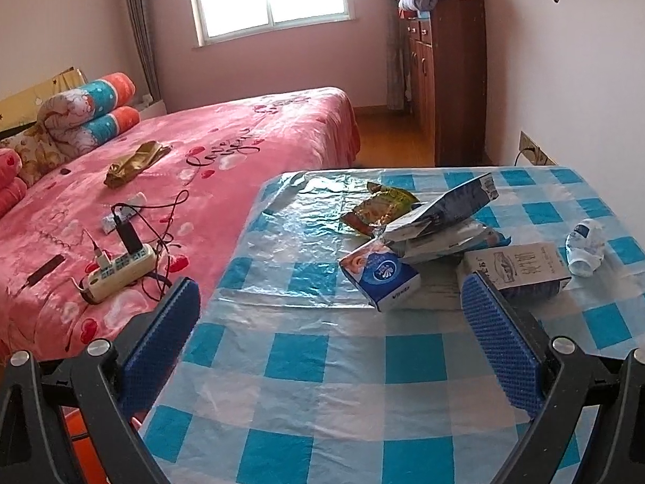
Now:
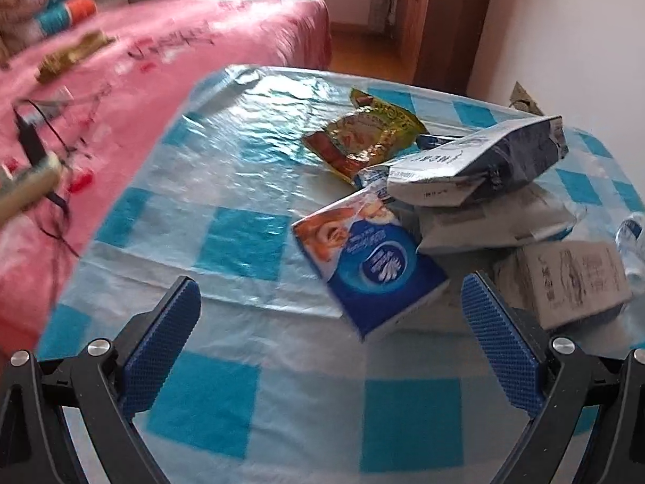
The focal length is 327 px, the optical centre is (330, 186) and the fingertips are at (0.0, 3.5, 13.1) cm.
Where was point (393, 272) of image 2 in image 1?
[389, 273]
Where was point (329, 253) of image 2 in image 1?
[357, 270]
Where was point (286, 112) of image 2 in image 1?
[328, 202]
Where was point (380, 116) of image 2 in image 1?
[386, 196]
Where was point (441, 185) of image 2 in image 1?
[407, 228]
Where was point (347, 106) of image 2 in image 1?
[367, 193]
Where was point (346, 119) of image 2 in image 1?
[365, 202]
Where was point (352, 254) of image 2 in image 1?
[369, 268]
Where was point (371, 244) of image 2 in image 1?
[378, 263]
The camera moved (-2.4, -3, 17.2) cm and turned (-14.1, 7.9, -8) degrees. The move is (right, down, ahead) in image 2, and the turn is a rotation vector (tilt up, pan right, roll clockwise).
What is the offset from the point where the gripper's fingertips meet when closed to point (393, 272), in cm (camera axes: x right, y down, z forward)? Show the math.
Same point in image 1: (389, 273)
Lens distortion: small
Corrected for the turn = (389, 273) rotated by (14.1, -7.9, 8) degrees = (335, 194)
Parallax in y = 194 - 272 = -78 px
Pixels from centre = 194 - 186 = 8 px
Depth = (focal length × move down - pixels from centre × move ahead) / parallax = (327 × (-3) - 8 × 17.2) / (-78) = (-981 - 137.6) / (-78) = -1118.6 / (-78) = 14.3 cm
Right of the camera = (x - centre x) × depth / focal length = (393 - 330) × 14.3 / 327 = 2.8 cm
Down from the camera = (y - centre y) × depth / focal length = (272 - 186) × 14.3 / 327 = 3.8 cm
Offset = (right, down, depth) - fingertips = (2.8, 3.8, 14.3) - (0.0, 3.5, 13.1) = (2.8, 0.3, 1.2) cm
If I closed now, would that point be between the fingertips? maybe
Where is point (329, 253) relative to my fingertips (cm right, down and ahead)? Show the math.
Same point in image 1: (357, 270)
Lens distortion: small
Corrected for the turn = (357, 270) rotated by (14.1, -7.9, 8) degrees = (306, 188)
Parallax in y = 188 - 253 = -65 px
Pixels from centre = 188 - 186 = 2 px
Depth = (focal length × move down - pixels from centre × move ahead) / parallax = (327 × (-3) - 2 × 17.2) / (-65) = (-981 - 34.4) / (-65) = -1015.4 / (-65) = 15.6 cm
Right of the camera = (x - centre x) × depth / focal length = (329 - 330) × 15.6 / 327 = 0.0 cm
Down from the camera = (y - centre y) × depth / focal length = (253 - 186) × 15.6 / 327 = 3.2 cm
Offset = (right, down, depth) - fingertips = (0.0, 3.2, 15.6) - (0.0, 3.5, 13.1) = (0.0, -0.3, 2.5) cm
If I closed now, would that point be between the fingertips? no
